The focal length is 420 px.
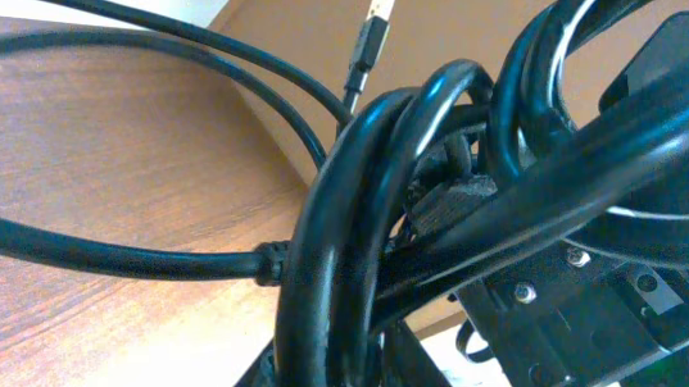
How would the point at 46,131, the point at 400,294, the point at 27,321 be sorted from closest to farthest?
the point at 400,294 → the point at 27,321 → the point at 46,131

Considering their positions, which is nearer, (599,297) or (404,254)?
(404,254)

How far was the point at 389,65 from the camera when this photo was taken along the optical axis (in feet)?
2.691

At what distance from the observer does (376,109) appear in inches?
3.17

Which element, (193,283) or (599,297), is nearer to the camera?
(599,297)

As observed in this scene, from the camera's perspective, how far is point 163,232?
23.34 inches

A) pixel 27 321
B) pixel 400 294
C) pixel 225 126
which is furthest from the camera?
pixel 225 126

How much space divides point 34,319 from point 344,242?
48.5 centimetres

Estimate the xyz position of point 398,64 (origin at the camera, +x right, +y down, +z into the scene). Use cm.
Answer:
(10.6, -25.4, 81.3)

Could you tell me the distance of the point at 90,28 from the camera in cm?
70.5

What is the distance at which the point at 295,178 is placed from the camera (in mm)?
927

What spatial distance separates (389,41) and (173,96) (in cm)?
42.1

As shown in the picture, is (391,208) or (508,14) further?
(508,14)

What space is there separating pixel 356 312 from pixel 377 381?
13mm

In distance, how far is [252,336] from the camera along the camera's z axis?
60.9 cm

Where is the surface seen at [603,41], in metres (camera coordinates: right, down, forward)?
(0.430, -0.252, 0.670)

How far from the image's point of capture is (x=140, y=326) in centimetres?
49.9

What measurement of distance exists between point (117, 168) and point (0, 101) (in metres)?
0.151

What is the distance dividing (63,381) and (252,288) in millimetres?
279

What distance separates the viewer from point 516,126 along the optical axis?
0.084m

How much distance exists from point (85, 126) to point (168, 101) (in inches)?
7.10

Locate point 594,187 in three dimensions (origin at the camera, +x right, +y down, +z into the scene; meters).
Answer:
(0.038, -0.001, 0.062)

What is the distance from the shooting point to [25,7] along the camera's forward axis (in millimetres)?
599
